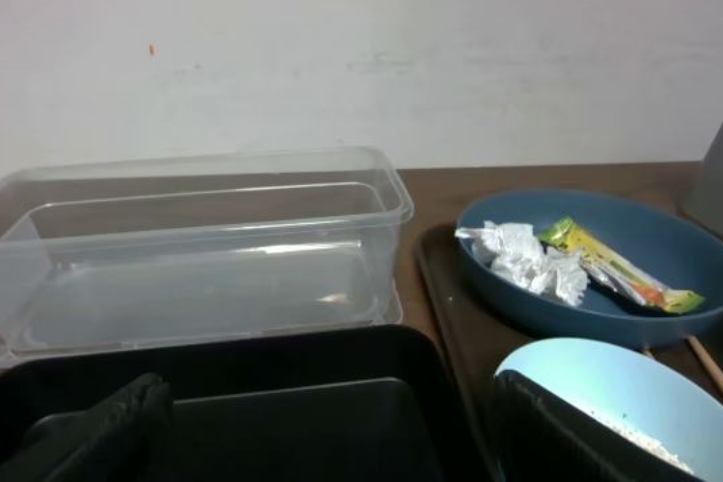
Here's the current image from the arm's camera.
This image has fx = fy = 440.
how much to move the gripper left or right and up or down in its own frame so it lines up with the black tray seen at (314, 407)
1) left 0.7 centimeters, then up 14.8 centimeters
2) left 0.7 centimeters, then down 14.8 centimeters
2)

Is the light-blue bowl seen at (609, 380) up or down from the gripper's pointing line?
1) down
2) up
1)

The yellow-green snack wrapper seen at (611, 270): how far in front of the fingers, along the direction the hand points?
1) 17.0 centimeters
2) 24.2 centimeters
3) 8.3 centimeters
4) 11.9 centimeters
2)

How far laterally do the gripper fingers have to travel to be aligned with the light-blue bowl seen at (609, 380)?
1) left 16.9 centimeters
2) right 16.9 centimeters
2)

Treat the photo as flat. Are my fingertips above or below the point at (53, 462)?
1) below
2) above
2)

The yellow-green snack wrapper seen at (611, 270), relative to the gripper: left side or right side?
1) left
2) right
2)

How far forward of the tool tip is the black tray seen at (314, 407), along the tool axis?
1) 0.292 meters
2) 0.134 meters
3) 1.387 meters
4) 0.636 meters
2)

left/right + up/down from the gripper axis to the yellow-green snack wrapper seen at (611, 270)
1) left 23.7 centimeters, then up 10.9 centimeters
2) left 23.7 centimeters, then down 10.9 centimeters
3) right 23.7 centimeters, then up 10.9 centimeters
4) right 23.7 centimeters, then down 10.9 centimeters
4)

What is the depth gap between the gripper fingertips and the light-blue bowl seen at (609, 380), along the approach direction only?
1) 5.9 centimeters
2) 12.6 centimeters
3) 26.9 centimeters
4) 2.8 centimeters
2)

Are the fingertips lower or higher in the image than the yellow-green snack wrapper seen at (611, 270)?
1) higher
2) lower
2)

